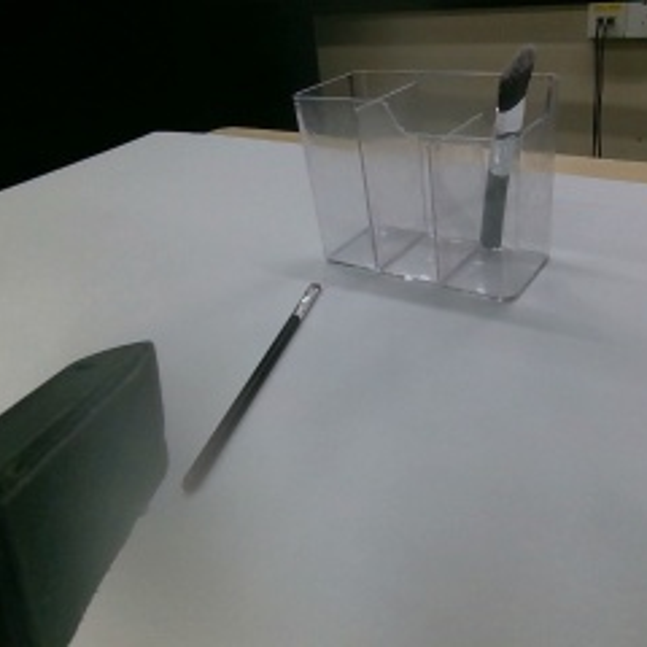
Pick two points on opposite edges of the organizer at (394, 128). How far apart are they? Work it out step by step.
Physical size ≈ 13.1 cm
Edge pixels: (312, 182), (551, 188)
Apparent size = √((551 − 312)² + (188 − 182)²) = 239 px
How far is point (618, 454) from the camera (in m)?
0.212
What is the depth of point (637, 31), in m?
1.297
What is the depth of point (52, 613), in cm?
6.1
